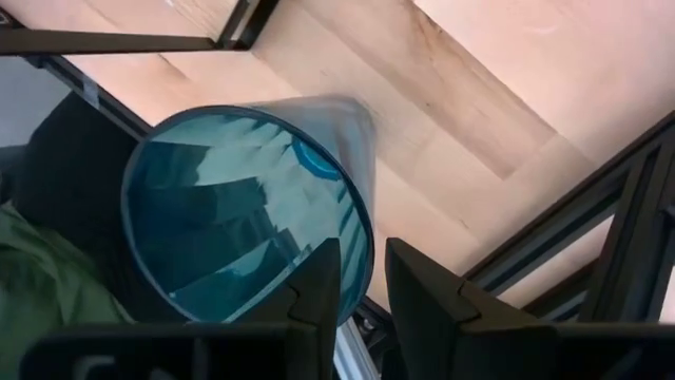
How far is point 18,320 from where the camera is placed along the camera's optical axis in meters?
0.484

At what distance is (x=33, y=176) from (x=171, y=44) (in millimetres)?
568

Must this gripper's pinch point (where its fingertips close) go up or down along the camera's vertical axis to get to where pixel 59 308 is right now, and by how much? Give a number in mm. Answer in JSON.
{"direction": "down", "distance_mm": 160}

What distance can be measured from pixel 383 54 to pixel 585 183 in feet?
0.530

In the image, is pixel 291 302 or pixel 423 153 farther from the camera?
pixel 423 153

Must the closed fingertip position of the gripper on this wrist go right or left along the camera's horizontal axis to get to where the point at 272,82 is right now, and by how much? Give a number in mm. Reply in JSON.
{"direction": "left", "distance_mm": 56}

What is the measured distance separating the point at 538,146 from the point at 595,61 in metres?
0.057

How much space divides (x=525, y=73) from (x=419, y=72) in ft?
0.216

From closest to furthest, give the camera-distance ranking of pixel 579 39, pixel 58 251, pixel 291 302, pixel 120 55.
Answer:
pixel 291 302 < pixel 579 39 < pixel 120 55 < pixel 58 251

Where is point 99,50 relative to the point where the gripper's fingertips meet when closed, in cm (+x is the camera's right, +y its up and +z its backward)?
(-9.9, 7.2, -1.9)

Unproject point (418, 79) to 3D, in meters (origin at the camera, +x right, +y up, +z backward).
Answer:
(0.056, 0.076, -0.229)

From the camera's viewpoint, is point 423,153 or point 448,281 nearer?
point 448,281

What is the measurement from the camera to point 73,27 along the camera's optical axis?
26.8 cm

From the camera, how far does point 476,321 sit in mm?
59

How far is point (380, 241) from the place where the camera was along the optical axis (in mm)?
281

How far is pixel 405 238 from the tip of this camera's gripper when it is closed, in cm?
17.4

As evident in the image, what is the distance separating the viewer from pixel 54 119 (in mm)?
305

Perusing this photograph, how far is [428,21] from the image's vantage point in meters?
0.214

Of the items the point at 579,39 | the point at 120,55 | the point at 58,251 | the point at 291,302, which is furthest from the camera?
the point at 58,251

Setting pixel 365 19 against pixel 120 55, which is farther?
pixel 120 55

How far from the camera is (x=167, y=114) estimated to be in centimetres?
27.9

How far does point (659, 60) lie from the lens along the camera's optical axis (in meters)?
0.197

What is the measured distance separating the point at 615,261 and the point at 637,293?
0.019 metres

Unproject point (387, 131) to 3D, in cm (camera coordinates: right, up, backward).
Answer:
(3.8, 4.4, -24.6)

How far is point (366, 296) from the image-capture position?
305mm

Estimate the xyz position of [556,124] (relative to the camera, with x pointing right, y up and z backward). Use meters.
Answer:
(0.145, 0.045, -0.221)

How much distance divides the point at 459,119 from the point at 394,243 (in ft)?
0.525
